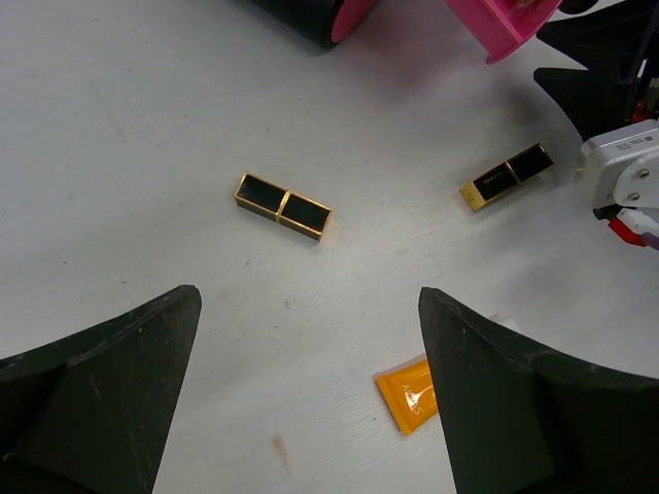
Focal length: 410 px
**Estimate how far from the lens the spot at pixel [180, 352] is.**
13.3 cm

**Could you work out the distance between the spot at pixel [495, 363] and the spot at pixel [301, 394]?**
23.9 cm

**For this image, is the spot at pixel [471, 59] less than 20 cm away from the camera? (Y/N)**
N

**Tell me the distance from the viewpoint to the spot at pixel [238, 41].**
35.9 cm

**Tell me the distance from the viewpoint to the spot at pixel [495, 363].**
8.5 cm

**Find the depth of the spot at pixel [569, 361].**
8.1 cm

**Camera distance of the spot at pixel [74, 93]?**
33.7 cm

